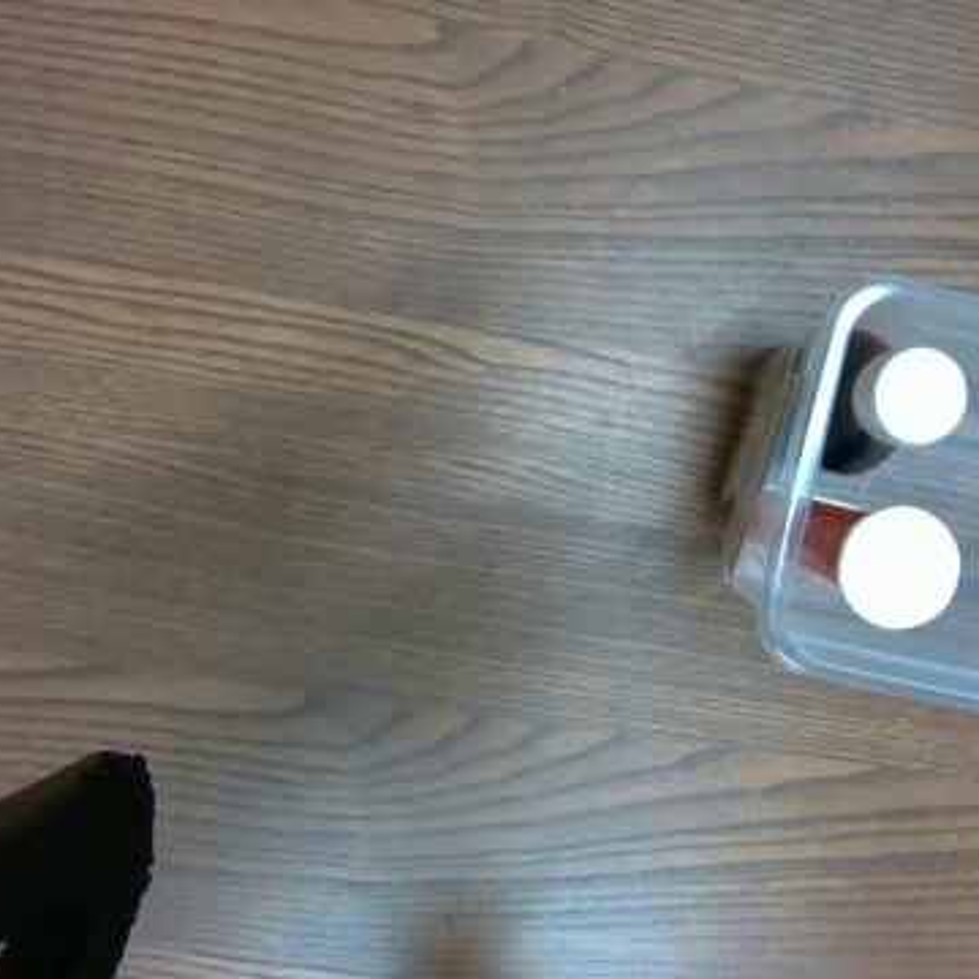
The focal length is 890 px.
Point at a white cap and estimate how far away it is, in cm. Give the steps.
Pixel: (901, 547)
Edge pixels: (898, 507), (898, 629)
Size in the image = 629 - 507 = 122 px
Physical size: about 3.5 cm
Distance from the camera = focal length * physical size / size in the image = 890 * 3.5 / 122 = 25.5 cm
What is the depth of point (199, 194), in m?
0.355
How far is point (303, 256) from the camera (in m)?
0.360
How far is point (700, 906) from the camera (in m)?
0.394
